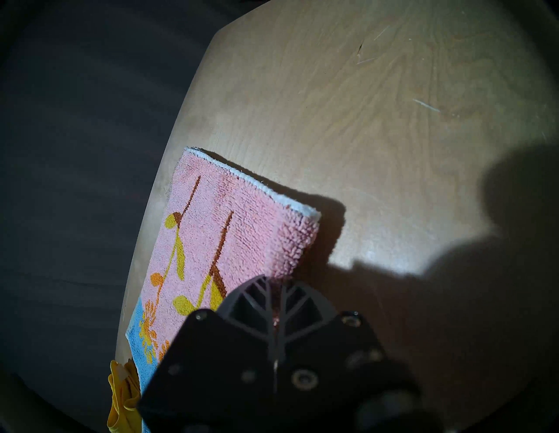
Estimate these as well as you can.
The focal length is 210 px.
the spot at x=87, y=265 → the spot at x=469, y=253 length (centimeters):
131
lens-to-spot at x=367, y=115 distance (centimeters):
12
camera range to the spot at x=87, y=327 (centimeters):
98
